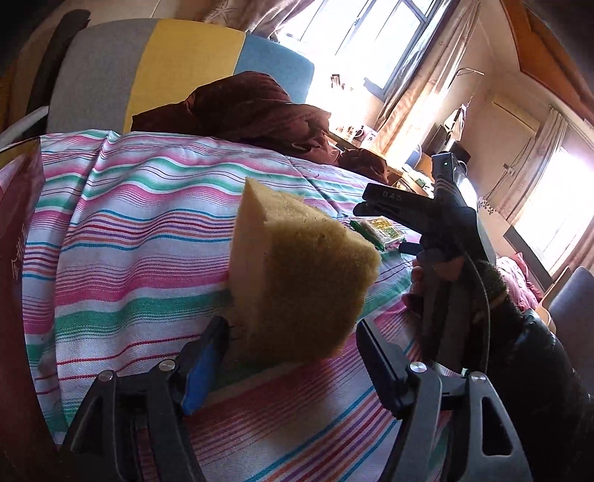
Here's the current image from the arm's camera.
How much distance separates the camera from the yellow sponge located at (297, 274)? Answer in mm. Format: JSON
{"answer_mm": 88}
Looking at this photo, what's the depth of the point at (471, 154)? Answer in mm. Format: JSON
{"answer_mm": 1971}
How far away does the striped cloth located at (123, 223) sit from the point where this was shot? Answer in mm. Format: JSON
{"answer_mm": 131}
